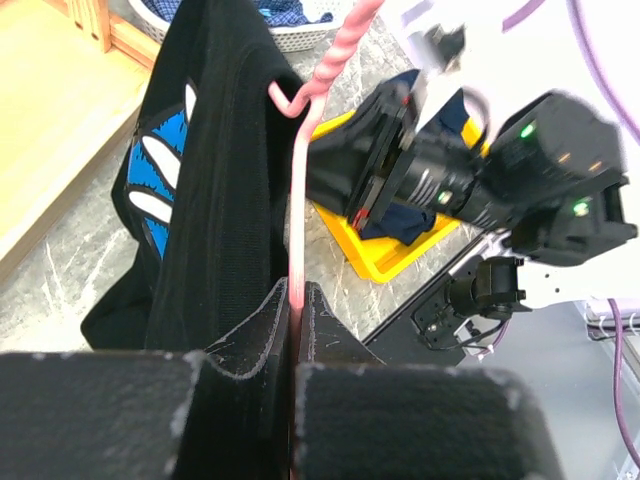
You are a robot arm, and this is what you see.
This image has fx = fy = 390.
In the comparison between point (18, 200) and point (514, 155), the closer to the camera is point (514, 155).
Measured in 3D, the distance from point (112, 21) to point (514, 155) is 52.7 cm.
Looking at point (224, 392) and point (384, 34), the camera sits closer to point (224, 392).
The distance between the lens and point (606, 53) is 58.9 cm.
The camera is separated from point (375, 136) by 27.4 cm.
